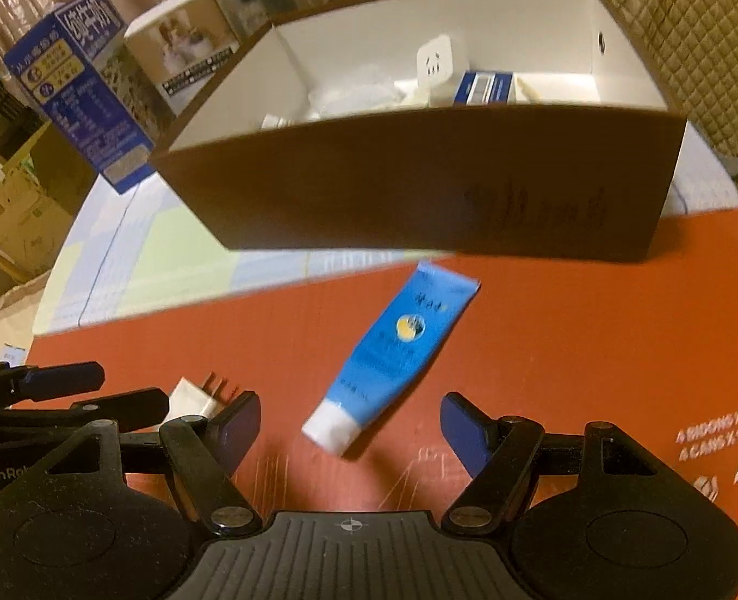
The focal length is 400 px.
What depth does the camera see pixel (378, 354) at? About 23.8cm.
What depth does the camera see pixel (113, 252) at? About 41.7cm.
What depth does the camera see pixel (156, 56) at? About 40.3cm.
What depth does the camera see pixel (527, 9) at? About 29.0cm.
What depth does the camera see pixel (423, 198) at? About 23.3cm.
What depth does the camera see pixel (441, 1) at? About 30.9cm.
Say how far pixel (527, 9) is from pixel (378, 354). About 34.2cm.
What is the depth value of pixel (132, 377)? About 30.8cm.
